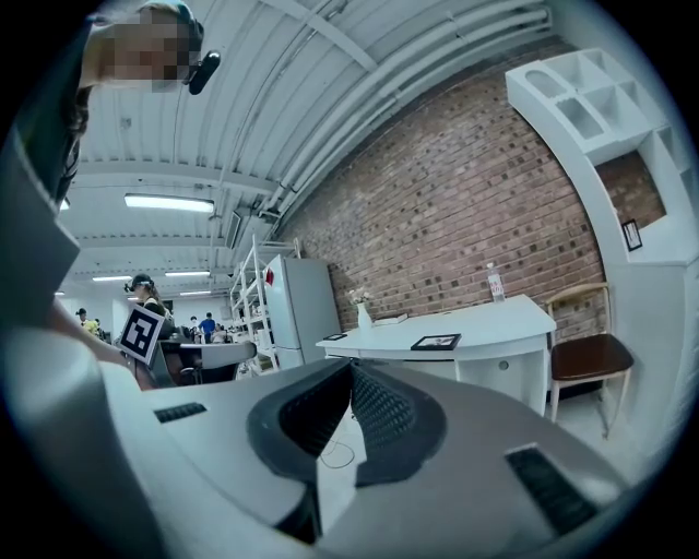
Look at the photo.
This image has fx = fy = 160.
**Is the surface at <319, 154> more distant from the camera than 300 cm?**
no

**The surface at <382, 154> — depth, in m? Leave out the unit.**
1.327

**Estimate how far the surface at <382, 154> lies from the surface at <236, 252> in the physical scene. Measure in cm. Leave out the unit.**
368.4

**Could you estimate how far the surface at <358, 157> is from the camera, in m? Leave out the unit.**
1.532

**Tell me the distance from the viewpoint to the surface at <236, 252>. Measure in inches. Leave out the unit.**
135.1

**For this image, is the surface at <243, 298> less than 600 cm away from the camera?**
yes

